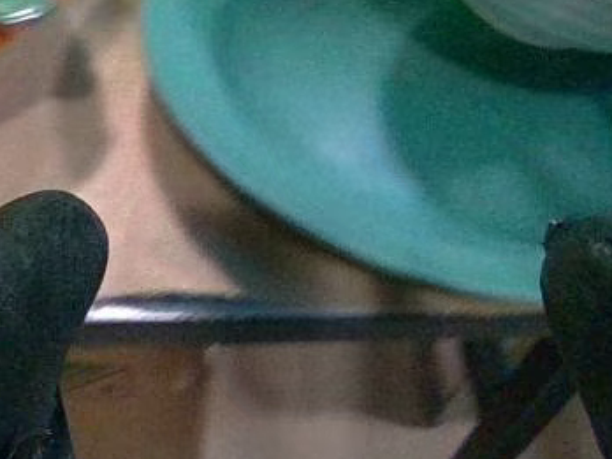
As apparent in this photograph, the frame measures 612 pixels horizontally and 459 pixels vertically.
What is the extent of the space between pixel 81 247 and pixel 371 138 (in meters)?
0.167

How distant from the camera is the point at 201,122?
0.680ft

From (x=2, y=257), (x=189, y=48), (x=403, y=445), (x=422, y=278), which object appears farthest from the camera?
(x=403, y=445)

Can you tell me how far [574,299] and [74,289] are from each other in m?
0.063

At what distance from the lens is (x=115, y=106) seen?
0.802 ft

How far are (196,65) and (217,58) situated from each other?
0.048 ft

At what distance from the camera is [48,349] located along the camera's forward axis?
0.264 feet

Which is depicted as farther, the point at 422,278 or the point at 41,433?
the point at 422,278

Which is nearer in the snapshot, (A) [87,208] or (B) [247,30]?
(A) [87,208]

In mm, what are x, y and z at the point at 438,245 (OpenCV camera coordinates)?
(36, 4, 196)

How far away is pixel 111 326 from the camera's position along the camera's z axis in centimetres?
20.1

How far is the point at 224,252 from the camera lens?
214mm

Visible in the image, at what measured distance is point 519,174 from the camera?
245 mm

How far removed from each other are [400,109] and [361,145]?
0.078 feet

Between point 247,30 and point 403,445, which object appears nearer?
point 247,30

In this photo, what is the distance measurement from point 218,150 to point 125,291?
0.048 meters

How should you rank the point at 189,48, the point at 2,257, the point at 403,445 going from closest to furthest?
the point at 2,257 < the point at 189,48 < the point at 403,445

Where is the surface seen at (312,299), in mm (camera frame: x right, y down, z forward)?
(2, 20, 209)

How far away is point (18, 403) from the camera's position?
73 mm

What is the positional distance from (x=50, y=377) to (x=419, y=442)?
33.60 inches

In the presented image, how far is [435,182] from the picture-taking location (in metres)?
0.238

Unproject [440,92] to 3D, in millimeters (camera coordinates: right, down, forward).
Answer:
(49, -50, 263)

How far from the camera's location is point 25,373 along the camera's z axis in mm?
74
